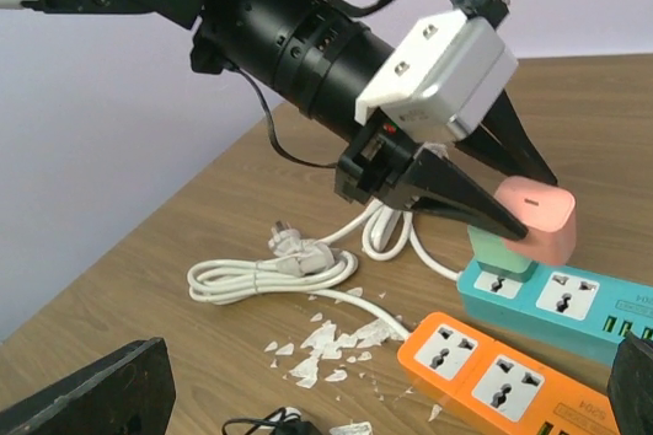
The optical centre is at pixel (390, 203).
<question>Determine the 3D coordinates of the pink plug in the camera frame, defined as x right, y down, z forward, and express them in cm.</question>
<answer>8.1, 0.2, 25.7</answer>
